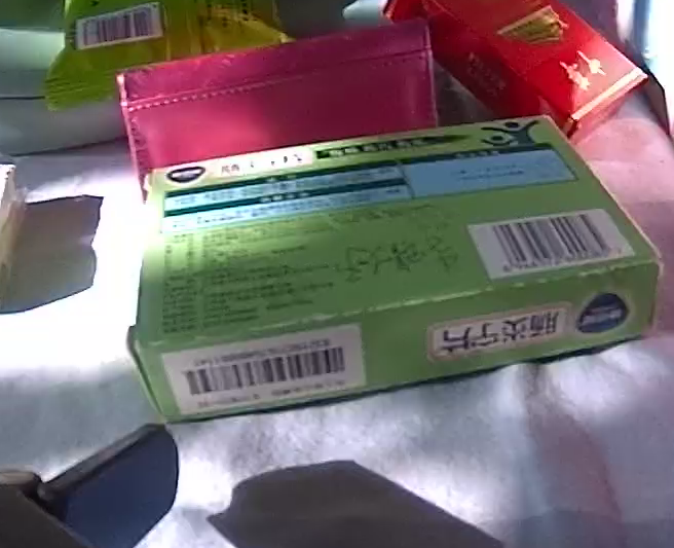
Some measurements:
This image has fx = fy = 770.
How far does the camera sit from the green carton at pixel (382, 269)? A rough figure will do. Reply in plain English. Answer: In this image, the depth of the green carton at pixel (382, 269) is roughly 17 centimetres.
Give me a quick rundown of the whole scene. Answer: A printed green carton lies on a pale cloth in patchy bright sunlight. Behind it are a magenta stitched case, a red box and a yellow-green packet. Dark gripper parts show at the lower left, and there are strong shadows on the cloth.
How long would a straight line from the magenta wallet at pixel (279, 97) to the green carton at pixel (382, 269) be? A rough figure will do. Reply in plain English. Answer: distance from the magenta wallet at pixel (279, 97) to the green carton at pixel (382, 269) is roughly 8 centimetres
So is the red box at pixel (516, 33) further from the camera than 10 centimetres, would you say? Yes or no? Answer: yes
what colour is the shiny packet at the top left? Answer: Yellow-green
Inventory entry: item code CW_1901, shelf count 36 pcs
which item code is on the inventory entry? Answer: CW_1901
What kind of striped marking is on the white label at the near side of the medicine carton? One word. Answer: Barcode
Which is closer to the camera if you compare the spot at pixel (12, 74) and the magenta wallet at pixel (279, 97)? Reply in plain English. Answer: Of the spot at pixel (12, 74) and the magenta wallet at pixel (279, 97), the camera is closer to the magenta wallet.
